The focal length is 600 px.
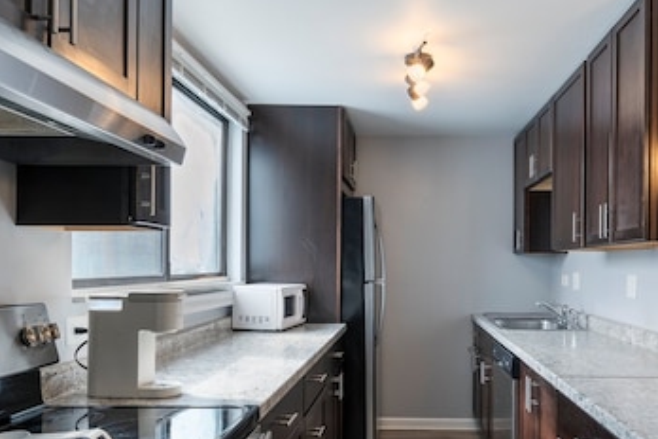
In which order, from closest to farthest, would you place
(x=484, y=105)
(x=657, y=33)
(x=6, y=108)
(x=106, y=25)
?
(x=6, y=108) → (x=106, y=25) → (x=657, y=33) → (x=484, y=105)

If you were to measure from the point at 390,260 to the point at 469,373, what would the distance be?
1091mm

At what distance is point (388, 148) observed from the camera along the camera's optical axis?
15.7 feet

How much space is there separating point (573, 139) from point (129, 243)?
217 cm

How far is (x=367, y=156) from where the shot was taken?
4.80 metres

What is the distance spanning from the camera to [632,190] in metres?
2.13

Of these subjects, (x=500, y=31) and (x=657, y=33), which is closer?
(x=657, y=33)

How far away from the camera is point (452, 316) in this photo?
461 cm

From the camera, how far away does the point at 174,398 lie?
1780 mm

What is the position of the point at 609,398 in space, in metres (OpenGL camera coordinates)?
(0.79, -0.50, -1.57)

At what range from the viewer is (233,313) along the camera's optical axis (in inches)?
133

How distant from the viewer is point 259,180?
399cm

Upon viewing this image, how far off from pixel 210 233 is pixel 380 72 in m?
1.39

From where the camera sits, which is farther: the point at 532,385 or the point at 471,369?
the point at 471,369

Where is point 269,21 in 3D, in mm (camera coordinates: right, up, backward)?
(-232, 812, -2599)

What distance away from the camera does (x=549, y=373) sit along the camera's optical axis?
6.60 ft

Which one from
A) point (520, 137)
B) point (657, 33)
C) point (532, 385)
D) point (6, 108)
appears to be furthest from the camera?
point (520, 137)

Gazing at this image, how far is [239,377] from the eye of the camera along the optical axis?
6.87 ft

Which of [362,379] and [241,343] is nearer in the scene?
[241,343]

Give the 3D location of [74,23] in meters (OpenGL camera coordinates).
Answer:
(-0.54, 0.42, -1.40)

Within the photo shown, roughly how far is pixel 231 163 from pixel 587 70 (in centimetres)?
222

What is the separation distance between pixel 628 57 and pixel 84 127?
6.32 ft

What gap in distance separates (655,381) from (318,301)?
237 cm
